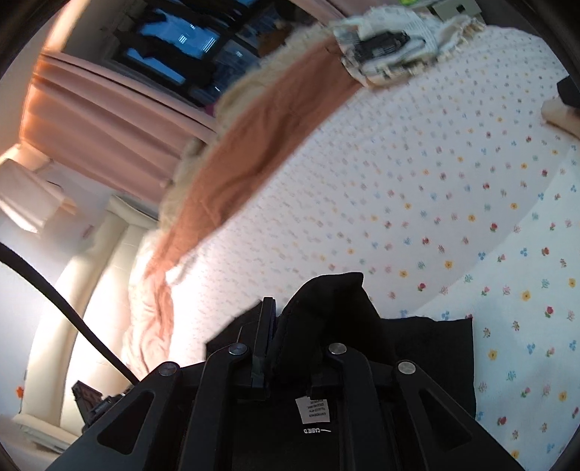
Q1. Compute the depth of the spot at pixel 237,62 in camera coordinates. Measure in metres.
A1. The camera is 1.716 m from the spot at pixel 237,62.

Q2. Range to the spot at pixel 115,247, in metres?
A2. 1.274 m, roughly.

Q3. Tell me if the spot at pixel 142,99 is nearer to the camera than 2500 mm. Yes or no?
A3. Yes.

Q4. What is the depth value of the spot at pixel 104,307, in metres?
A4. Roughly 0.964 m.

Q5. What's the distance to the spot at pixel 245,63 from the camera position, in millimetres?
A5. Estimated at 1732 mm.

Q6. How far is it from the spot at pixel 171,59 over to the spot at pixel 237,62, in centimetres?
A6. They're about 71.4 cm apart.

